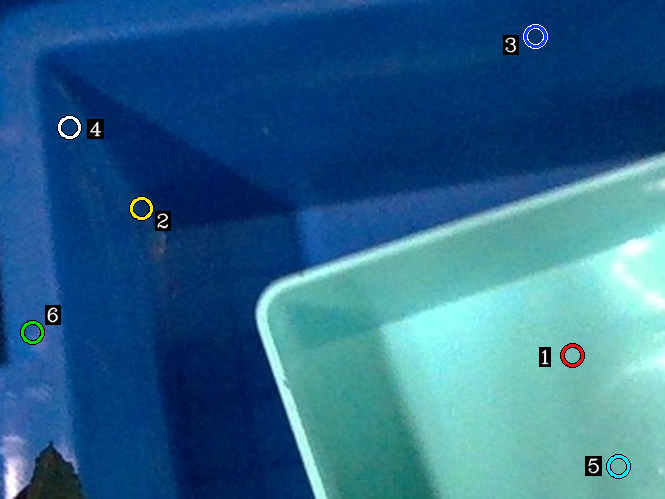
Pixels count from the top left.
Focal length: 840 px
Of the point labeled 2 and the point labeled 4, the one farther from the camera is the point labeled 2.
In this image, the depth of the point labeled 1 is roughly 41.0 cm.
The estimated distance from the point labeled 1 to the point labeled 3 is 17.1 cm.
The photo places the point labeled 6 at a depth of 23.7 cm.
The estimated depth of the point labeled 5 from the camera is 39.4 cm.
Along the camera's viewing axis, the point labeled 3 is 30.8 cm out.
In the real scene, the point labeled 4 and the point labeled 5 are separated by 28.9 cm, point to point.
